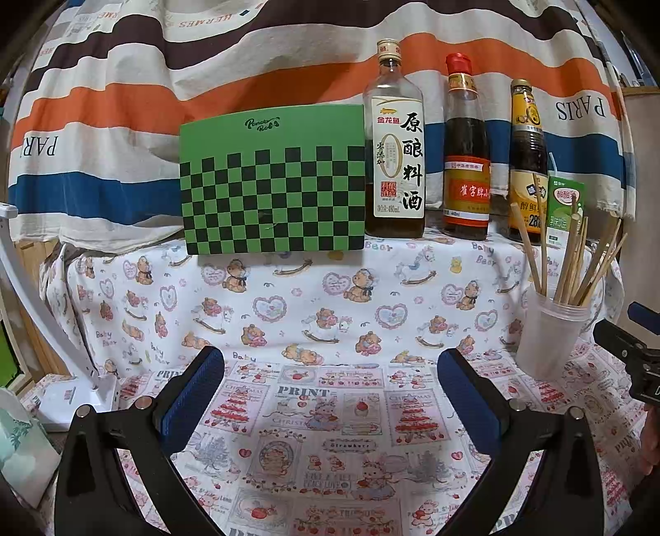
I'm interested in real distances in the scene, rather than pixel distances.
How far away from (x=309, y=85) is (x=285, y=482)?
1.434 feet

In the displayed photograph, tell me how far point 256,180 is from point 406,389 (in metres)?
0.254

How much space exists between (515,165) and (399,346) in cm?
29.2

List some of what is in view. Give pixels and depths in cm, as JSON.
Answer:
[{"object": "green checkered box", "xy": [272, 181], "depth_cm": 20.4}]

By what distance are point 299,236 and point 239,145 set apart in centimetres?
10.0

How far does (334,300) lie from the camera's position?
0.266 meters

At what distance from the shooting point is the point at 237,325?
0.272 meters

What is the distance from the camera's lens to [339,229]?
220 millimetres

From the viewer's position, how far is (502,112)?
0.236 m

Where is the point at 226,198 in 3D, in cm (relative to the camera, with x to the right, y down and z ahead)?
(-9.2, -6.9, 20.8)

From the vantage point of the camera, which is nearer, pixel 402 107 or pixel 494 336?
pixel 402 107

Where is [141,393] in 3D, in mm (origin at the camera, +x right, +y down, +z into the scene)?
(-239, 151, 232)

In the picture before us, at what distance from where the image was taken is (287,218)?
0.708ft

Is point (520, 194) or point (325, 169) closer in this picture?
point (325, 169)

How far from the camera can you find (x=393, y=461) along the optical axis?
0.514 feet

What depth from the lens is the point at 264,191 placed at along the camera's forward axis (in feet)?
0.678

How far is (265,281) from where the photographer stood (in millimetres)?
256
